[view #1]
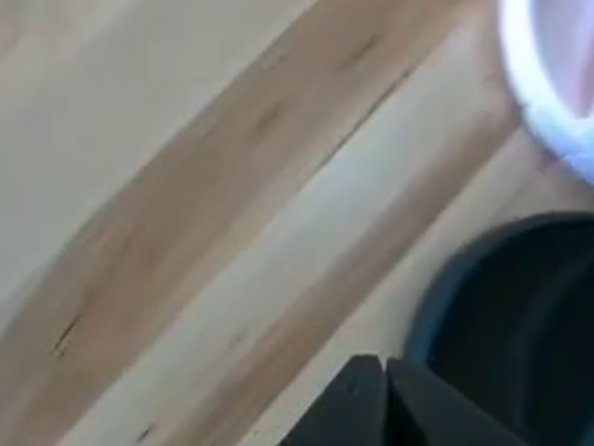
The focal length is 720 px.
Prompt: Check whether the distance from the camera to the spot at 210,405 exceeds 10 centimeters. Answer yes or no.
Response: Yes

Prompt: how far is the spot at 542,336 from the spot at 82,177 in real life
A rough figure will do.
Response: 16 centimeters

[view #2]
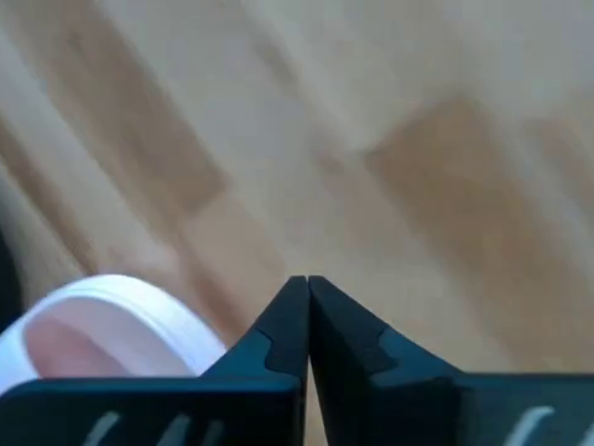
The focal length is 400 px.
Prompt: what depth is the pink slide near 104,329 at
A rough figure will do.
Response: 15 centimeters

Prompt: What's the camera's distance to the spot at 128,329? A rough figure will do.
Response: 15 centimeters

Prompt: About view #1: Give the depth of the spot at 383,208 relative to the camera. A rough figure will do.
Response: 26 centimeters

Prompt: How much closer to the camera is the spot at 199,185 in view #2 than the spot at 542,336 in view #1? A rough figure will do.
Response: 8 centimeters

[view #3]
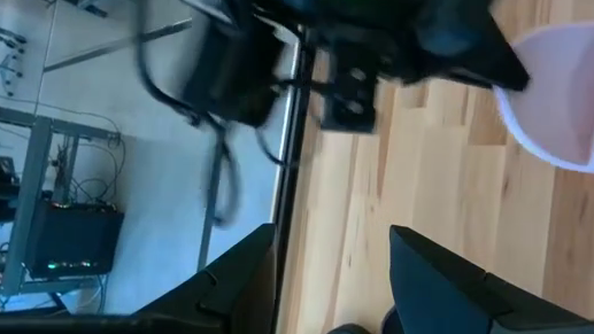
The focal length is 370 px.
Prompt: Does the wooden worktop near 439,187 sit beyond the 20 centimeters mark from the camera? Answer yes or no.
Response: Yes

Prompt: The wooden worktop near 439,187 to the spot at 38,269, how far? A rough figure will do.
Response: 292 centimeters

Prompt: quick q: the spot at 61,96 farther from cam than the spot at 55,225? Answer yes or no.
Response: Yes

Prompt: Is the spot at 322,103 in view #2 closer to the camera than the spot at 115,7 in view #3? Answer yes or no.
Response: Yes

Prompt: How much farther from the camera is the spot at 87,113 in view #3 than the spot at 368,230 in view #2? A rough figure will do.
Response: 331 centimeters

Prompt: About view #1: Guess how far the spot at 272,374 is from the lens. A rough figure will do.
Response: 24 centimeters

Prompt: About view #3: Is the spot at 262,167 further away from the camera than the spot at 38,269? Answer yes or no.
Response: No

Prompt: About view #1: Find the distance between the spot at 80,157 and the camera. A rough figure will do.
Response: 24 centimeters

